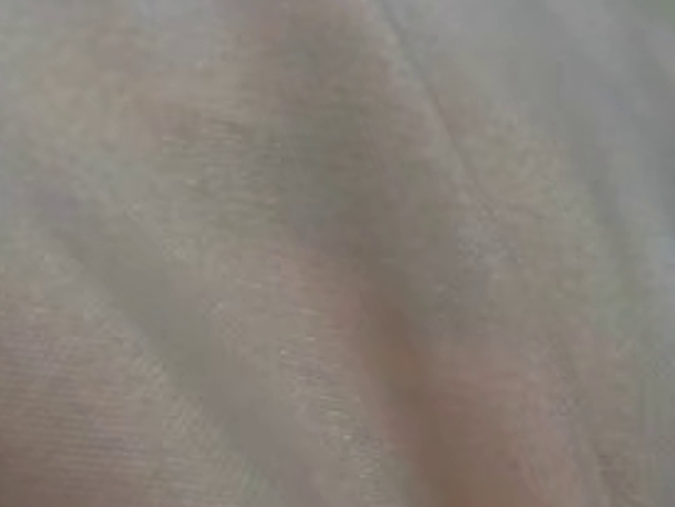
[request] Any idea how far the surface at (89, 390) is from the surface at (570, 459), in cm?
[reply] 3.1
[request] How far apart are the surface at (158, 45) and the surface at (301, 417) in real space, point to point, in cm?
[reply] 2.8
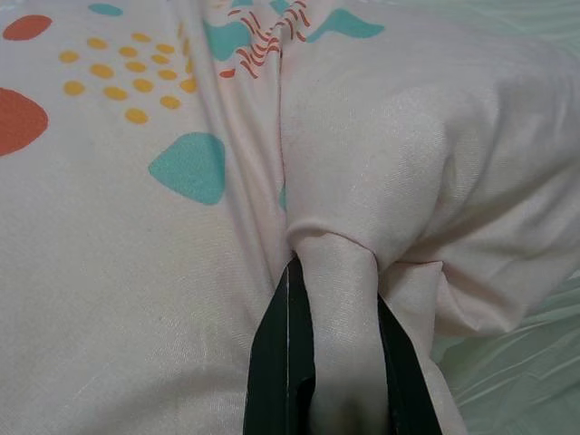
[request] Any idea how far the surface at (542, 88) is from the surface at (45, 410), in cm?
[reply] 15.1
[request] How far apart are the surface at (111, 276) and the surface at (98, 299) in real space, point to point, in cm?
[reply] 0.6
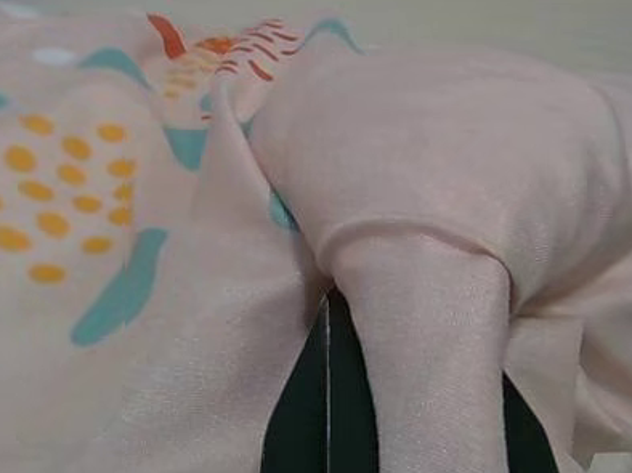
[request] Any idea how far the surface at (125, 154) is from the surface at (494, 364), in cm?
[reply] 12.1
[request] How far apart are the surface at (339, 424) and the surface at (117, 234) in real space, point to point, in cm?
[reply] 9.4
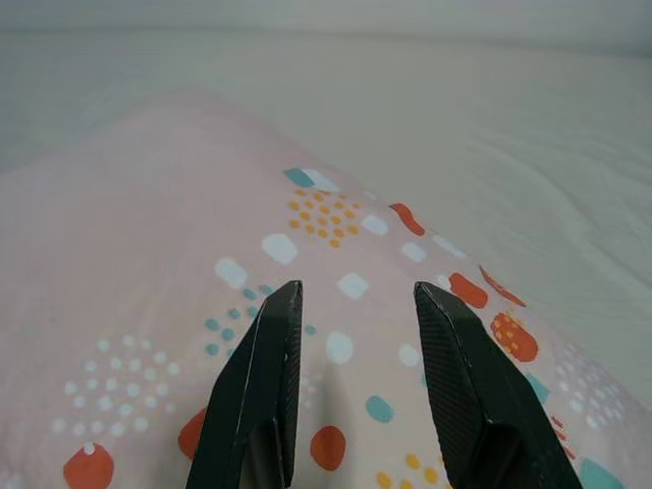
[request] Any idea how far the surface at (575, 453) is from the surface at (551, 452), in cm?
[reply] 18.1
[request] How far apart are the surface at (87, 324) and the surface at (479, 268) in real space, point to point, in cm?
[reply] 24.4
